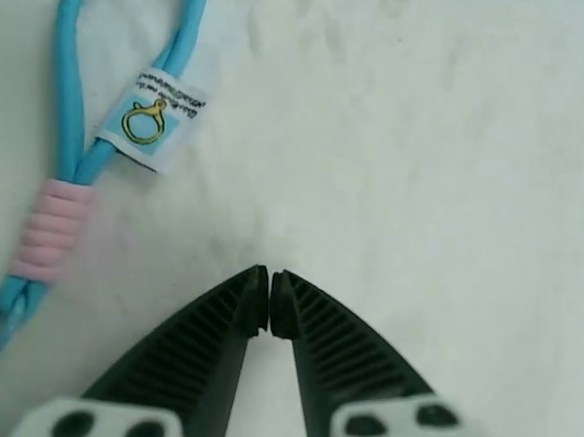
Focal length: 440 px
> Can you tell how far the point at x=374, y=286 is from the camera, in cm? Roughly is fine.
Maybe 15 cm.
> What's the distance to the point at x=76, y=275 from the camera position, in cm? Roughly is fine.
I'd estimate 14 cm.
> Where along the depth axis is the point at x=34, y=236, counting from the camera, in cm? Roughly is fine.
14 cm or so.
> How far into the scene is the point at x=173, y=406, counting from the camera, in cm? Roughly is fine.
The point at x=173, y=406 sits about 8 cm away.
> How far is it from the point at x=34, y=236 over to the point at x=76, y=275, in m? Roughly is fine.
Looks like 0.02 m.
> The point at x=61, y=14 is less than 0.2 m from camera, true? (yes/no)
Yes
